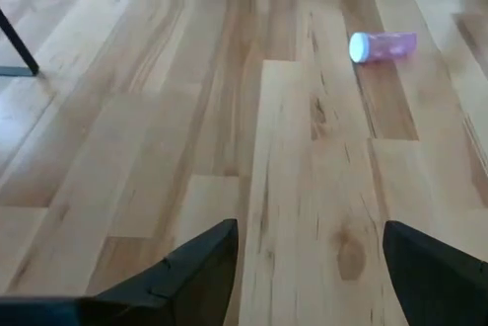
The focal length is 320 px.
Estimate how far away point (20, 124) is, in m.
0.250
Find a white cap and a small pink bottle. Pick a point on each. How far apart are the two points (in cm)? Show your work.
White cap: pixel (359, 40), depth: about 30.2 cm
Small pink bottle: pixel (385, 45), depth: about 30.9 cm
Gap in the image plane: about 2.8 cm
Depth gap = 30.9 - 30.2 = 0.7 cm
Straight-line distance = sqrt(gap in the image plane^2 + depth gap^2) = sqrt(2.8^2 + 0.7^2) = 2.9 cm
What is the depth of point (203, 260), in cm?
7.3
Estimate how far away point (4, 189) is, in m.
0.215
